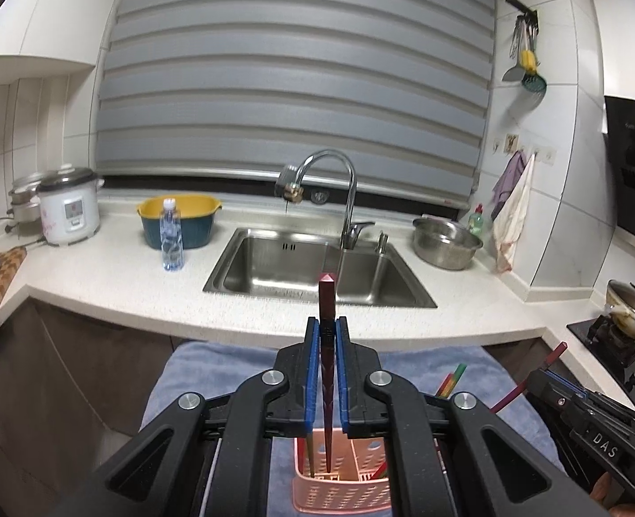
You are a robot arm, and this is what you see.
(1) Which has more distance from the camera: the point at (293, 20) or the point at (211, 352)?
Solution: the point at (293, 20)
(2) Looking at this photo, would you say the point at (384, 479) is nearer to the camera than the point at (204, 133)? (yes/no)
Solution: yes
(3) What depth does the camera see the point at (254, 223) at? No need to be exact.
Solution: 0.99 meters
